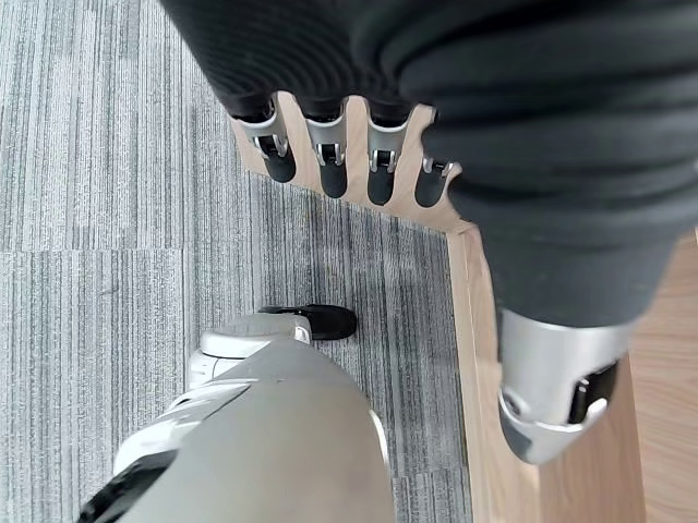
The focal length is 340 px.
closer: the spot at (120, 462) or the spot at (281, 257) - the spot at (120, 462)
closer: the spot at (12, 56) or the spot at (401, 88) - the spot at (401, 88)
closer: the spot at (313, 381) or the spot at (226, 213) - the spot at (313, 381)
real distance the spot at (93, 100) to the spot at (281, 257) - 43cm
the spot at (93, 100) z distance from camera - 60cm
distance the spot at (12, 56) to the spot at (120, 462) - 81cm
